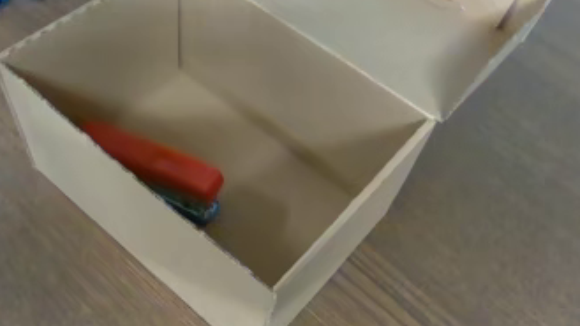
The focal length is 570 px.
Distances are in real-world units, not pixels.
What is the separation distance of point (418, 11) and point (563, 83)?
17.5 cm

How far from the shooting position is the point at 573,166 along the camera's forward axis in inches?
17.14

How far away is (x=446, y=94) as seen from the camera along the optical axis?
0.325 metres

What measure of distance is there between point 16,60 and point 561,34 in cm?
45.3

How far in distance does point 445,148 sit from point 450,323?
13.4 centimetres

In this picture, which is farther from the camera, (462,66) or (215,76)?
(215,76)

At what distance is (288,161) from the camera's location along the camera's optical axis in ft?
1.312

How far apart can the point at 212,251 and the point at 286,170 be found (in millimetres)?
149

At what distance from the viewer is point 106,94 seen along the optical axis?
375 millimetres

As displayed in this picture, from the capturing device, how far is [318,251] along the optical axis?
253 millimetres

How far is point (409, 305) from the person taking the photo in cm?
35.1

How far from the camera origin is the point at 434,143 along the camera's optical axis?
0.429 metres

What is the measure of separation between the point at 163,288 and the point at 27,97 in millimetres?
132

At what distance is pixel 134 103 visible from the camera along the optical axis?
0.406m

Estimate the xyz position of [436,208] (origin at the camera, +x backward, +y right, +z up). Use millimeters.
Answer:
(-395, 99, -31)

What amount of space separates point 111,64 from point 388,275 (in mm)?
220

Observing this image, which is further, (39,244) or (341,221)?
(39,244)

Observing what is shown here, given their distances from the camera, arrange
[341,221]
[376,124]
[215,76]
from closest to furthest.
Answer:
[341,221], [376,124], [215,76]

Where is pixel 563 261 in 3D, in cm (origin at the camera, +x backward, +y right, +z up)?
(-38.6, 18.0, -6.5)

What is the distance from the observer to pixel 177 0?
37.6cm

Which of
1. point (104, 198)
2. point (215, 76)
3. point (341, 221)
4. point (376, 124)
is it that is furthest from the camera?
point (215, 76)

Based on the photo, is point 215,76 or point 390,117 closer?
point 390,117

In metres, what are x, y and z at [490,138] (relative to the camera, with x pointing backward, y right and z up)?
(-0.439, 0.150, 0.018)
